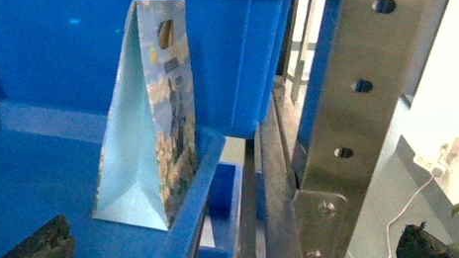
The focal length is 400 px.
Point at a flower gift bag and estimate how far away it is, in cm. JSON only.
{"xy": [148, 161], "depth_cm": 27.1}
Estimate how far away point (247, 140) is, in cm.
45.1
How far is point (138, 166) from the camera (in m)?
0.282
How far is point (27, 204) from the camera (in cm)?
30.8
